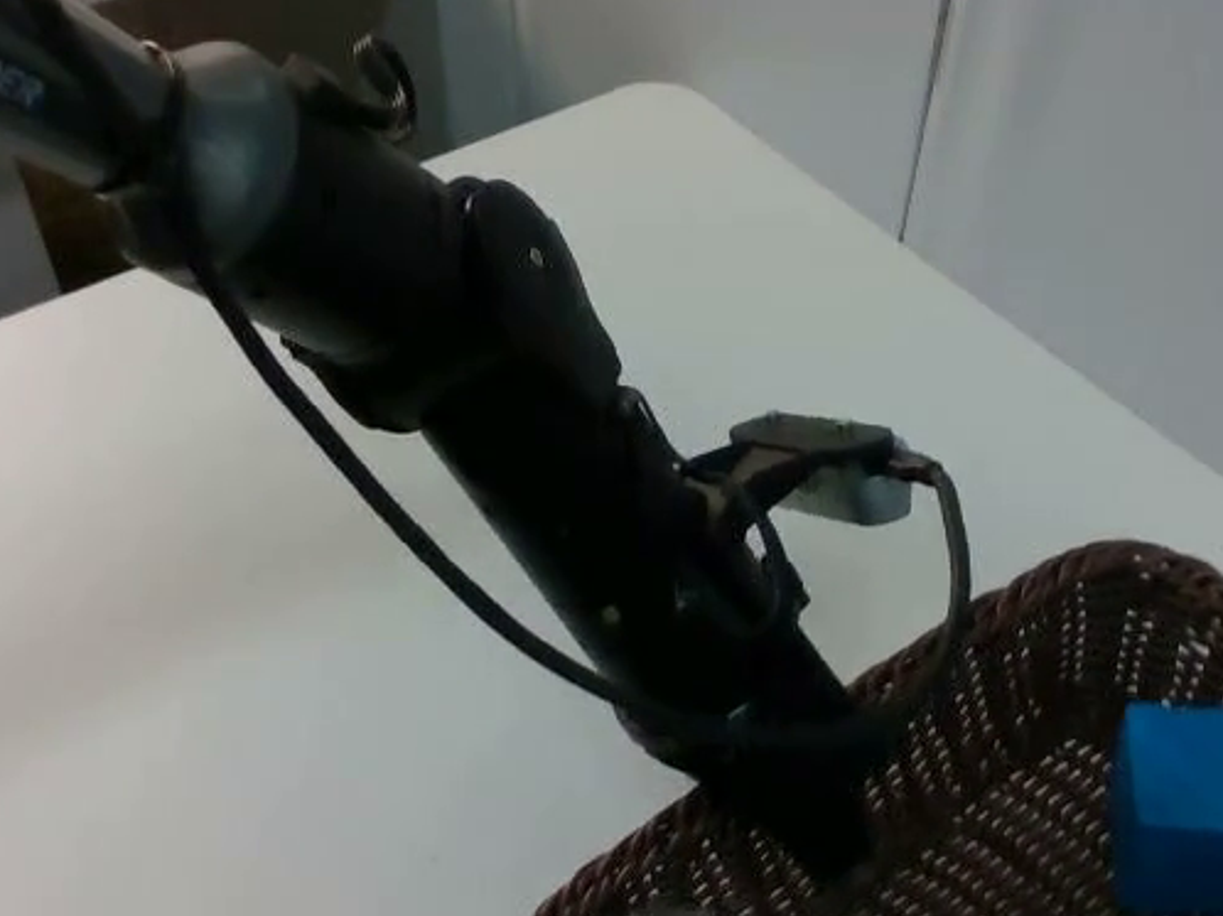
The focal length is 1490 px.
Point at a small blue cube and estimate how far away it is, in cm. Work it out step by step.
Location: (1207, 821)
Edges: (1200, 915), (1211, 709)
Apparent size = √((1211 - 1200)² + (915 - 709)²) = 206 px
Actual size ≈ 7.6 cm
Depth = focal length · actual size / apparent size = 1490 · 7.6 / 206 = 55.0 cm
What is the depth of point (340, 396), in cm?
40.6
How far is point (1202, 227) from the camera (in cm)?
66.5
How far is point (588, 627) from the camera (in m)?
0.446
